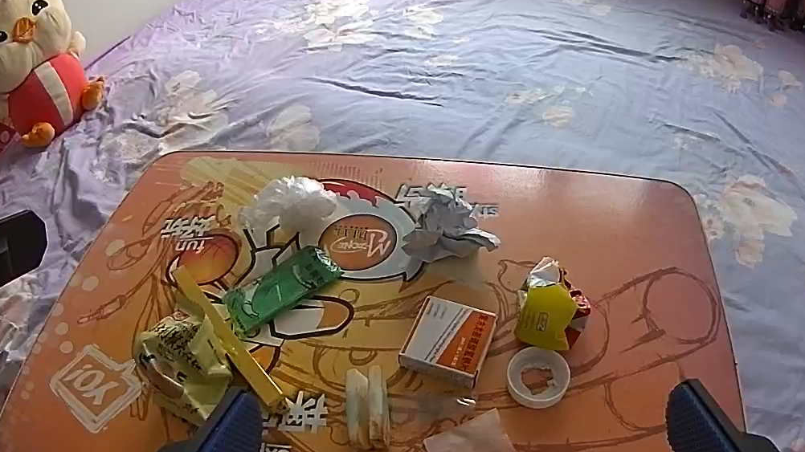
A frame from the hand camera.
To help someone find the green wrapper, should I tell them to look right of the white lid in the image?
no
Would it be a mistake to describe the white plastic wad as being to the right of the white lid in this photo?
yes
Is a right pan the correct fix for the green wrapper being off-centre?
no
